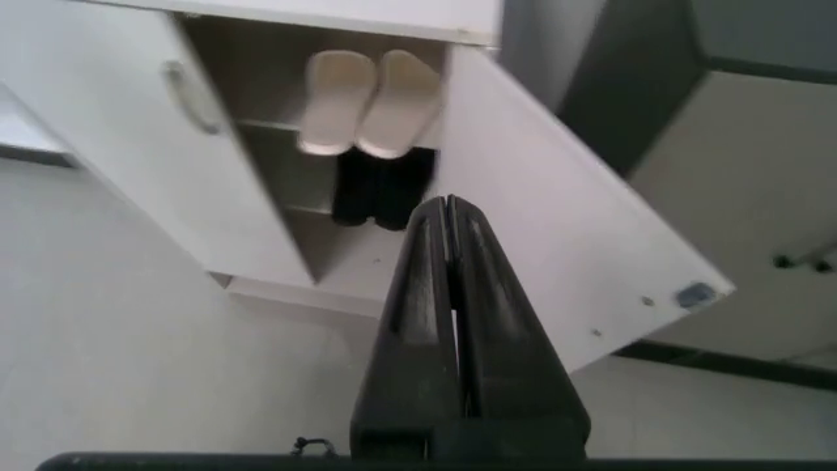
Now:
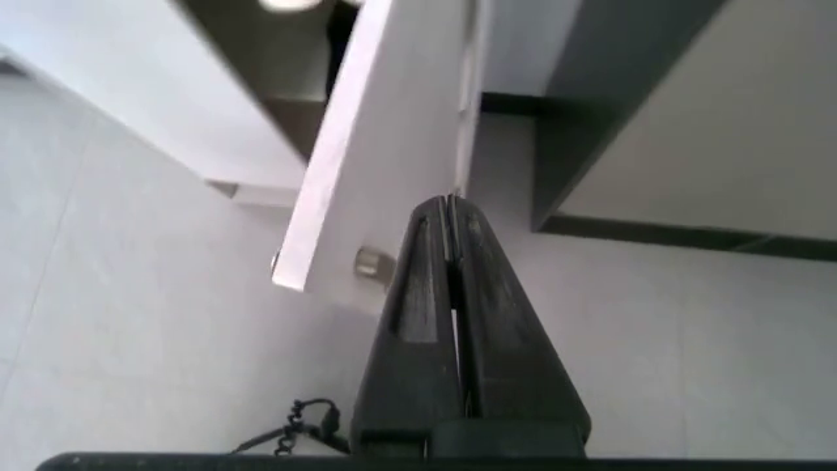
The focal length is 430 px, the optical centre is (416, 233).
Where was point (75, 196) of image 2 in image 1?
[75, 278]
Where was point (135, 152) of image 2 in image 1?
[142, 241]
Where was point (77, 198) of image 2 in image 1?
[77, 279]
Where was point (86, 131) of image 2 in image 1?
[100, 219]
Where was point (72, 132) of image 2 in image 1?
[86, 220]
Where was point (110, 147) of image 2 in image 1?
[119, 235]
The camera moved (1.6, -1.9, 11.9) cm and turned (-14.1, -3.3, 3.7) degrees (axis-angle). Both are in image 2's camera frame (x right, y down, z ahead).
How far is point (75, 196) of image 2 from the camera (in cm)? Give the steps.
In image 1: (75, 278)
Lens distortion: small
With the camera's turn undone = (75, 278) rotated by (14.1, 3.3, -3.7) degrees = (114, 192)
Parallax in x = 114 - 75 = 39 px
Pixels from centre = 114 - 416 = -302 px
Depth = (focal length * move right - pixels from centre * move ahead) / parallax = (430 * 1.6 - (-302) * 11.9) / 39 = (688 - (-3593.8)) / 39 = 4281.8 / 39 = 109.8 cm
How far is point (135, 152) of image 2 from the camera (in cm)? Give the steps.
In image 1: (142, 241)
Lens distortion: small
With the camera's turn undone = (142, 241) rotated by (14.1, 3.3, -3.7) degrees = (168, 152)
Parallax in x = 168 - 135 = 33 px
Pixels from centre = 168 - 416 = -248 px
Depth = (focal length * move right - pixels from centre * move ahead) / parallax = (430 * 1.6 - (-248) * 11.9) / 33 = (688 - (-2951.2)) / 33 = 3639.2 / 33 = 110.3 cm
